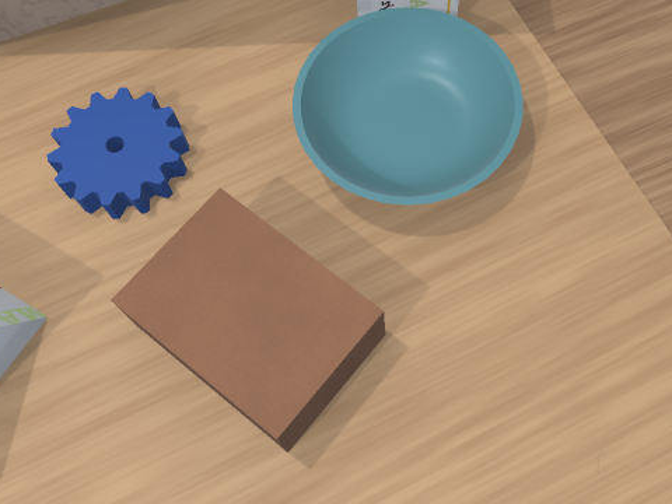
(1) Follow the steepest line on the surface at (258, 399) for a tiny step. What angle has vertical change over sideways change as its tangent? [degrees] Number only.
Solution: 0
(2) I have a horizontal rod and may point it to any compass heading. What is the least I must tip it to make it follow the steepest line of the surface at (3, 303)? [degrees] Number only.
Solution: 61
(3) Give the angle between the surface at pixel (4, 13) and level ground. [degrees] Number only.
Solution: 90
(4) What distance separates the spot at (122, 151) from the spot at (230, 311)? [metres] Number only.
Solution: 0.08
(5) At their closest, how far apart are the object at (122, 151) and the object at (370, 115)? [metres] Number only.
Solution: 0.04
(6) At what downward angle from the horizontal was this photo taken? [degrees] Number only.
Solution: 67
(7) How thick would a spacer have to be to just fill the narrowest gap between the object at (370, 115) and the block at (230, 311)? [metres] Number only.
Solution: 0.03
